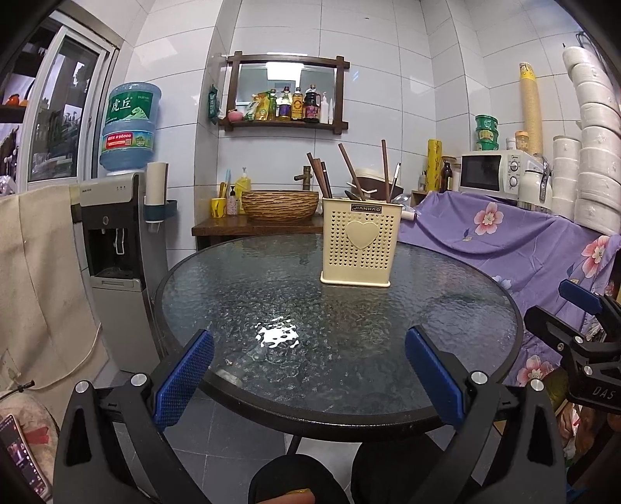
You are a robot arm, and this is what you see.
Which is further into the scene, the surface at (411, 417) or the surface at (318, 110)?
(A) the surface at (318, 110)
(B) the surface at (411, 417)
A
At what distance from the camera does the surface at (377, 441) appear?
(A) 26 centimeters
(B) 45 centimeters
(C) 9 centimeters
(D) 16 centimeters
D
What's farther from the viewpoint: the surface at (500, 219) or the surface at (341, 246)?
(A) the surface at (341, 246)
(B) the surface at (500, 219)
B
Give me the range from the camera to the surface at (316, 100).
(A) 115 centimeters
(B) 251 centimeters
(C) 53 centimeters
A
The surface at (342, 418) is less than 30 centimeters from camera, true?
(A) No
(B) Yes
B
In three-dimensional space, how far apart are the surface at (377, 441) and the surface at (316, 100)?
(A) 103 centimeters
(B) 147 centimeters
B
